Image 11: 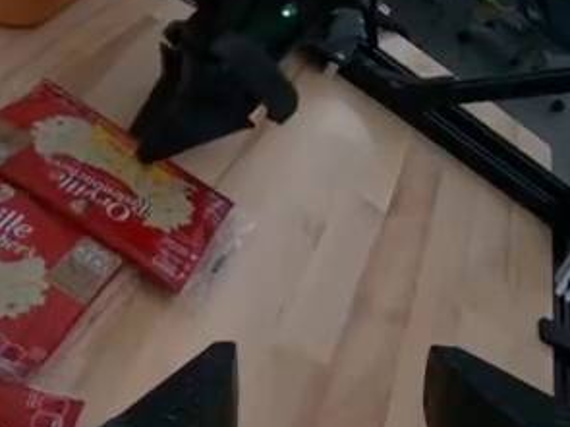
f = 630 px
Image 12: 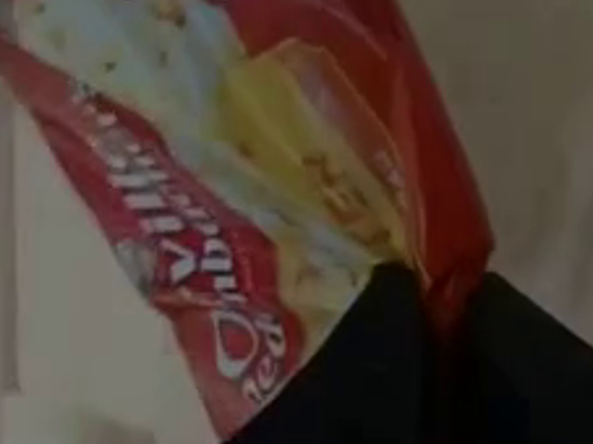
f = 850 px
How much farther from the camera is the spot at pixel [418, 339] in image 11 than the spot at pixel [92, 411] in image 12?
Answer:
25.1 cm
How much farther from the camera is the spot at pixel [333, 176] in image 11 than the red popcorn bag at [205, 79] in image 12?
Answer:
44.8 cm
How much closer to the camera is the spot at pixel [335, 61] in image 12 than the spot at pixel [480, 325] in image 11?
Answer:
43.1 cm
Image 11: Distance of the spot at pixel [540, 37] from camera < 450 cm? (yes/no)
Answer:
Yes
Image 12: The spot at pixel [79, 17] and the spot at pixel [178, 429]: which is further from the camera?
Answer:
The spot at pixel [178, 429]
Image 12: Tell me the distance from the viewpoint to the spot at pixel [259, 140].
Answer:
Approximately 11.9 cm
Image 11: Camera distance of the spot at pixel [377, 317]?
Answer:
Approximately 48.0 cm
